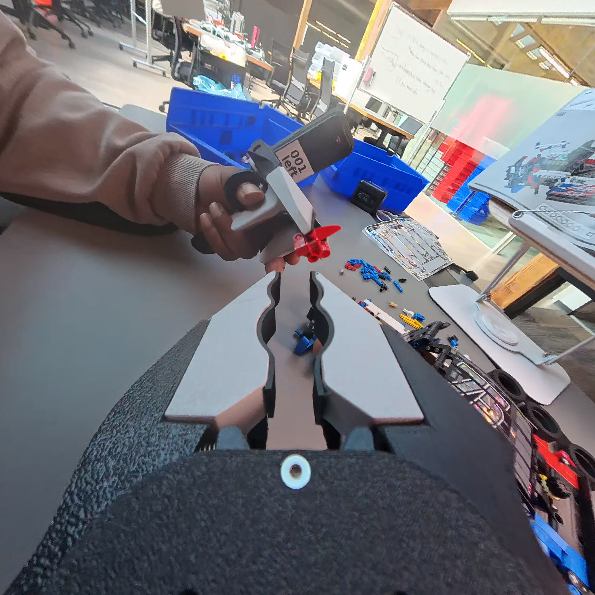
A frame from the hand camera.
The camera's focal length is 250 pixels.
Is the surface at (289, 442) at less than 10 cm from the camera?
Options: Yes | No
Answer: No
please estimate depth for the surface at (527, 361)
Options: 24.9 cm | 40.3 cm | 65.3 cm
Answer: 40.3 cm
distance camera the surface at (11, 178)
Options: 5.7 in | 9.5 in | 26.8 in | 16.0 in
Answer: 9.5 in
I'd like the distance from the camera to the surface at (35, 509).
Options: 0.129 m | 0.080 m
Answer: 0.129 m
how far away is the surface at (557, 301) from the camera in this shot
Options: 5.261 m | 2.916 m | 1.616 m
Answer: 2.916 m
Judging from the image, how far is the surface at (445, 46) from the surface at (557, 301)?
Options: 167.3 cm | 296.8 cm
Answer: 296.8 cm
